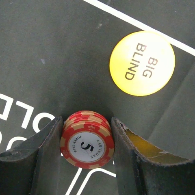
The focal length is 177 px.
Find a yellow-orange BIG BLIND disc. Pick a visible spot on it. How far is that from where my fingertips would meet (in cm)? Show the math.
Where the fingertips would meet: at (86, 131), depth ≈ 14.8 cm
Yellow-orange BIG BLIND disc: at (142, 63), depth ≈ 13.3 cm
Ahead = object depth - fingertip depth = 13.3 - 14.8 = -1.5 cm
Right of the fingertips ≈ 4.2 cm
Down from the fingertips ≈ -5.4 cm
Total distance = √(ahead² + right² + down²) = √((-1.5)² + 4.2² + (-5.4)²) = 7.0 cm
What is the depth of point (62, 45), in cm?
13.5
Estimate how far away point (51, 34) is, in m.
0.13
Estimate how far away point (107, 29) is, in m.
0.13
